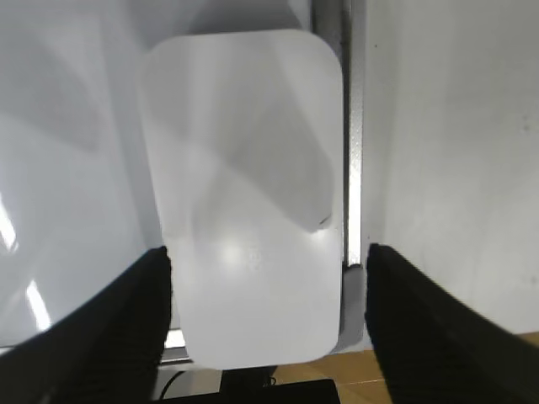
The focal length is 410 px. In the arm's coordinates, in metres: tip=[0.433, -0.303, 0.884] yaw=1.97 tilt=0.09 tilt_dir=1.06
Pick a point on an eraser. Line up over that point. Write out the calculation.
Eraser: at (245, 194)
Spot straight below the gripper: (262, 230)
Error right in the picture ≈ -0.005 m
Error up in the picture ≈ 0.014 m
Picture right, in the arm's axes = (cos(yaw), sin(yaw)) = (cos(1.97), sin(1.97)) = (-0.389, 0.921)
Picture up, in the arm's axes = (-sin(yaw), cos(yaw)) = (-0.921, -0.389)
Move = error right × picture right + error up × picture up = -0.005 × (-0.389, 0.921) + 0.014 × (-0.921, -0.389) = (-0.011, -0.010) m
New position = tip + move = (0.433, -0.303) + (-0.011, -0.010) = (0.422, -0.313) m
Length of the move = √((-0.011)² + (-0.010)²) = 0.015 m
Lined up to begin with (within 0.02 m)? 0.015 < 0.02, so yes
